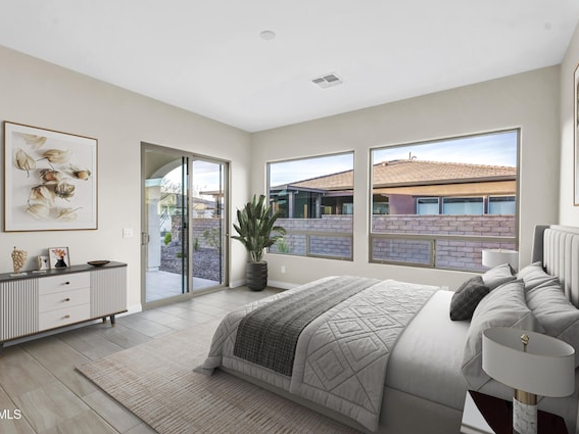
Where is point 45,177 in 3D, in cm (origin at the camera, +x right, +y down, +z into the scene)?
(-256, -42, 318)

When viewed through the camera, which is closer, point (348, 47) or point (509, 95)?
point (348, 47)

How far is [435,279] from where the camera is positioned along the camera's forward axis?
4.18m

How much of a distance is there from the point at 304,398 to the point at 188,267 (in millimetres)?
3205

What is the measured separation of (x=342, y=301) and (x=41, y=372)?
253 centimetres

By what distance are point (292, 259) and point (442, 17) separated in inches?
155

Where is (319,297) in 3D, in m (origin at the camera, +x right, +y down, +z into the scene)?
(0.26, 0.73, 2.84)

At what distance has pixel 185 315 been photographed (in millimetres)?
3990

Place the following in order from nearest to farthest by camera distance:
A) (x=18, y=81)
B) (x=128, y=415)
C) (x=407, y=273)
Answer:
(x=128, y=415)
(x=18, y=81)
(x=407, y=273)

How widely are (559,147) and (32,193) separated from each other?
5489 millimetres

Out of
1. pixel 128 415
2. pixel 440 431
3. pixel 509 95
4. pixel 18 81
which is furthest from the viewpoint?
pixel 509 95

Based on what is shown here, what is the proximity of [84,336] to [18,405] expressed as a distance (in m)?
1.22

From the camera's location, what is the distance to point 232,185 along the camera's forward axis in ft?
18.3

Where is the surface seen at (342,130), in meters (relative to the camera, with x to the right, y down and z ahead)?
(0.82, -1.35, 4.94)

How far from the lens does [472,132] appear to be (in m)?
3.96

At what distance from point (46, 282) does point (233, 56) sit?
2.86 metres

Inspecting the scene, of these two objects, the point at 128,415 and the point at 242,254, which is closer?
the point at 128,415

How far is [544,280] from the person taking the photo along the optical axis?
215 cm

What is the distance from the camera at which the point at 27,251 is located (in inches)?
120

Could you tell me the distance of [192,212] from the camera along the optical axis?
4843 millimetres

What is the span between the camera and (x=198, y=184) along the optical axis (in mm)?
5036

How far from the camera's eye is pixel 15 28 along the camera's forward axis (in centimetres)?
262

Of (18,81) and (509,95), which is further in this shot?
(509,95)
